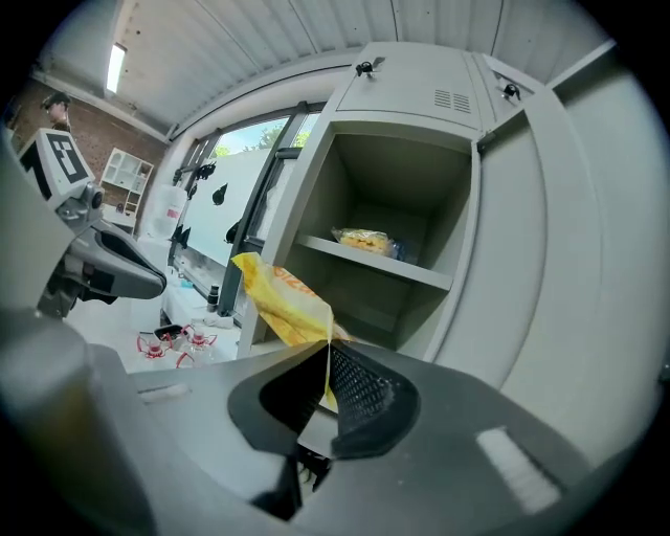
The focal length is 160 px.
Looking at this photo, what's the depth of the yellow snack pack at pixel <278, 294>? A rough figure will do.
~12 centimeters
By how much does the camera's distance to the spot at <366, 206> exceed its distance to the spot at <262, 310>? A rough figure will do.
~47 centimeters
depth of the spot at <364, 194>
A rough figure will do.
~52 centimeters
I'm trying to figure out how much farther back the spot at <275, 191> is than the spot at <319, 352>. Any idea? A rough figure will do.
~108 centimeters
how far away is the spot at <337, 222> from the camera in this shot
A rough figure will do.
~46 centimeters
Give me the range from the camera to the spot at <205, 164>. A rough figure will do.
~168 centimeters
